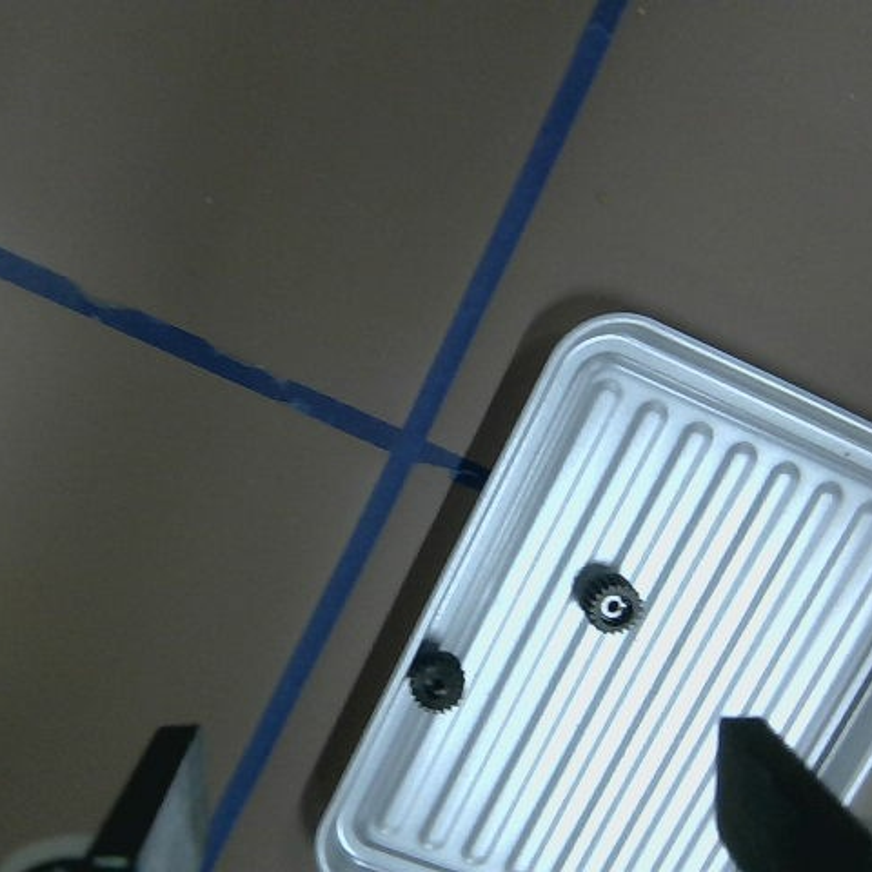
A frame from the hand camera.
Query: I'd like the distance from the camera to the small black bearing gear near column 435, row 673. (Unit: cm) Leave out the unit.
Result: 32.5
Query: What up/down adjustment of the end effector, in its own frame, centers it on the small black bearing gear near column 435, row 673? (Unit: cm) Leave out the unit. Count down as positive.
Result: 4.8
